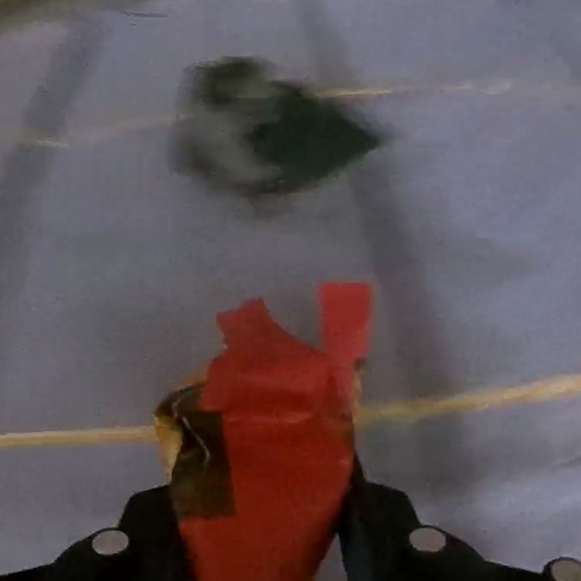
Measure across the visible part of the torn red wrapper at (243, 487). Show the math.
Real span ≈ 3.6 cm
Endpoints: (170, 479), (344, 500)
Span in pixels = √((344 - 170)² + (500 - 479)²) = 175 px
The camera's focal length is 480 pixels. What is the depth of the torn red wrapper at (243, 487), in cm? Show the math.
Depth = focal length × real span / span in pixels = 480 × 3.6 / 175 = 9.9 cm
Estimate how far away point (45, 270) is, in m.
0.178
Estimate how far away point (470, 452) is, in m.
0.124
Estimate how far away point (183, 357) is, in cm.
15.1
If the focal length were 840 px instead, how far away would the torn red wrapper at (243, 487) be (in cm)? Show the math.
Depth = focal length × real span / span in pixels = 840 × 3.6 / 175 = 17.3 cm
